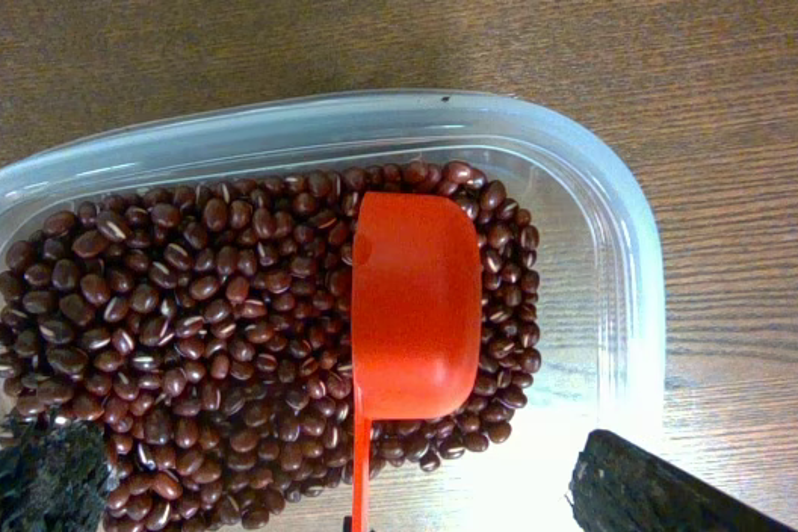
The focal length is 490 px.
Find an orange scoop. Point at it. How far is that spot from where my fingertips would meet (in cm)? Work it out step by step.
Where the fingertips would meet: at (346, 451), depth ≈ 9.5 cm
Orange scoop: at (414, 250), depth ≈ 10.7 cm
Ahead = object depth − fingertip depth = 10.7 − 9.5 = 1.2 cm
Right of the fingertips ≈ 1.5 cm
Down from the fingertips ≈ -3.9 cm
Straight-line distance = √(ahead² + right² + down²) = √(1.2² + 1.5² + (-3.9)²) = 4.3 cm
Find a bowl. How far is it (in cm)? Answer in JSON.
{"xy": [491, 499], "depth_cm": 19.7}
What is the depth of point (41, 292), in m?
0.11
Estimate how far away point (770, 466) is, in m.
0.19
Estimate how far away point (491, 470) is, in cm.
19.4
